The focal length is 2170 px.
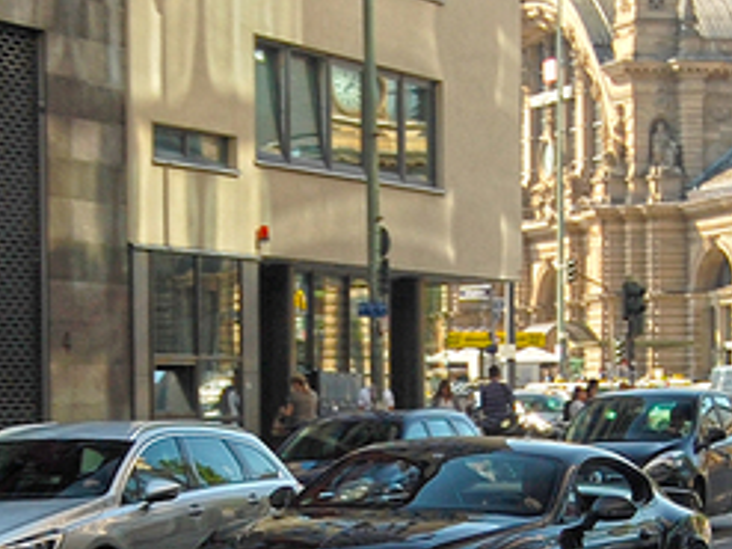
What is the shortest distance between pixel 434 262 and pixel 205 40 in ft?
28.1

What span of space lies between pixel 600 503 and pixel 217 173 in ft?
66.5

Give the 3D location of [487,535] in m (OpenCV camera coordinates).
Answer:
(0.62, 1.34, 11.26)

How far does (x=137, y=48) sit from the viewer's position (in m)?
30.3

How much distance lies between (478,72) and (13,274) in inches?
576

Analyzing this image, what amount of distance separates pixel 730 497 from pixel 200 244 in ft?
29.7

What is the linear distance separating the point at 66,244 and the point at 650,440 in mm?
8098

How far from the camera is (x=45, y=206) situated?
28.2m

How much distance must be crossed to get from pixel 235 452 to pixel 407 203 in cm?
2135

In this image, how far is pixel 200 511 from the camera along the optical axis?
1543cm

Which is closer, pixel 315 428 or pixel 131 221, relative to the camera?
pixel 315 428

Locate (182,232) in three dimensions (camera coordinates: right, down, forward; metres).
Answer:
(-2.63, -0.60, 31.11)

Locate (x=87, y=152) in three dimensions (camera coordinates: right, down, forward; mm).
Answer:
(-3743, -1640, 29101)

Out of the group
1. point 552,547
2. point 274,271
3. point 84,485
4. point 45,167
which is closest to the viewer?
point 552,547

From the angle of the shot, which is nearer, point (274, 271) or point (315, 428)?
point (315, 428)

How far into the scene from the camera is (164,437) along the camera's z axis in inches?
616

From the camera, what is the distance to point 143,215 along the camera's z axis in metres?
30.3

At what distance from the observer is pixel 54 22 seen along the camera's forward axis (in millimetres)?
28450

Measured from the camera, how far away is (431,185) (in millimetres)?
38631

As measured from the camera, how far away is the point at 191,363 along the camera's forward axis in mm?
31608

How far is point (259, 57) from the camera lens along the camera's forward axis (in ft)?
110

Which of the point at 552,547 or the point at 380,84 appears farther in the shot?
the point at 380,84

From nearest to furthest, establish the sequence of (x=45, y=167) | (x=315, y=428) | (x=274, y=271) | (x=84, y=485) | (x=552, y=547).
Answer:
(x=552, y=547) < (x=84, y=485) < (x=315, y=428) < (x=45, y=167) < (x=274, y=271)
